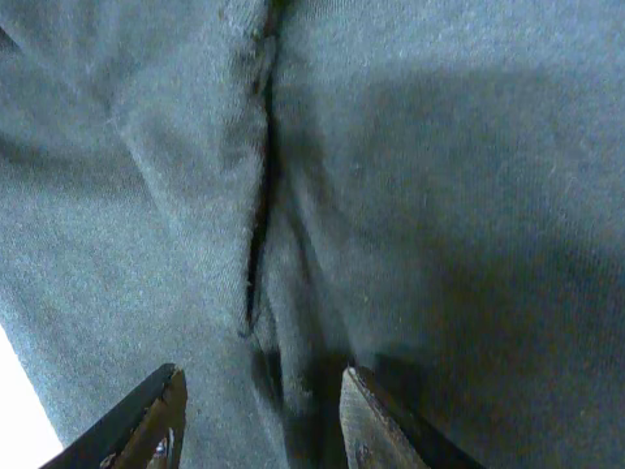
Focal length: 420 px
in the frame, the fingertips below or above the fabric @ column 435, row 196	Below
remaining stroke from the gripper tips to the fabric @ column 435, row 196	0.5 in
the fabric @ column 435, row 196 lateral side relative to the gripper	Right
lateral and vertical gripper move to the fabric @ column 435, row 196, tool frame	Right by 1.5 in, then up by 1.6 in
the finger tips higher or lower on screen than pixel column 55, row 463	Higher
